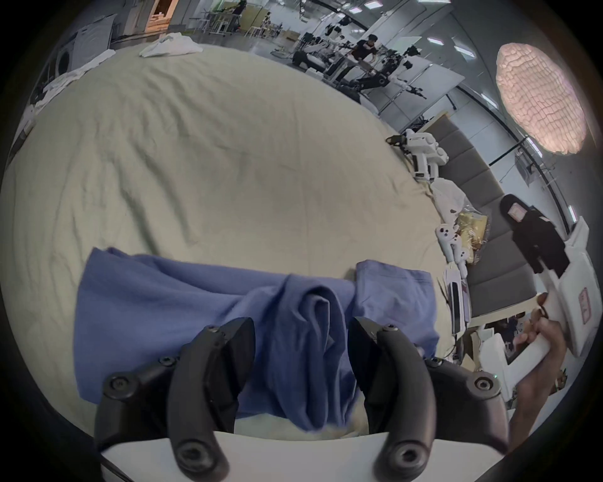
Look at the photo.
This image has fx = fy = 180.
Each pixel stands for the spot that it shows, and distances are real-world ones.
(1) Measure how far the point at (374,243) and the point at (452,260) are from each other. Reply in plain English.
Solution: Estimated: 17.6 inches.
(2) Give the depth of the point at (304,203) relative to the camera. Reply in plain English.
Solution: 9.2 inches from the camera.
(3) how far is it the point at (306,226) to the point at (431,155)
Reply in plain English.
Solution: approx 36.2 inches
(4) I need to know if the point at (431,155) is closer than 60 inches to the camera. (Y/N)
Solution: Y
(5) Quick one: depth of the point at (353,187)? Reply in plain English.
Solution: Roughly 12.4 inches.
